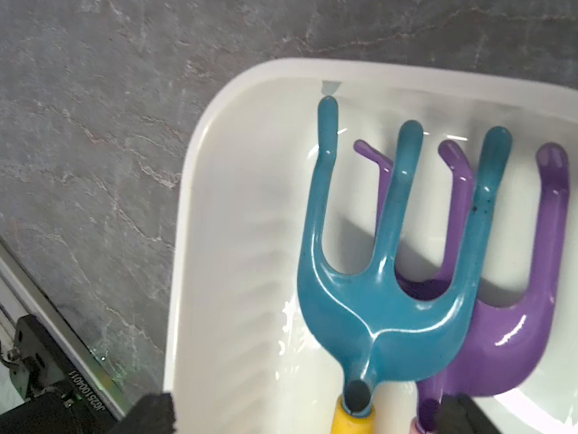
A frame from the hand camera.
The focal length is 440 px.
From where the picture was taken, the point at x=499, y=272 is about 0.165 m away.
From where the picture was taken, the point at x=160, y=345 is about 0.301 m away.
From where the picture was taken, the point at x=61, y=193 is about 0.351 m away.
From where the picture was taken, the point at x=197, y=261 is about 0.177 m away.
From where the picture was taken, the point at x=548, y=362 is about 0.159 m away.
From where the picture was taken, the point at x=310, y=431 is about 0.228 m away.
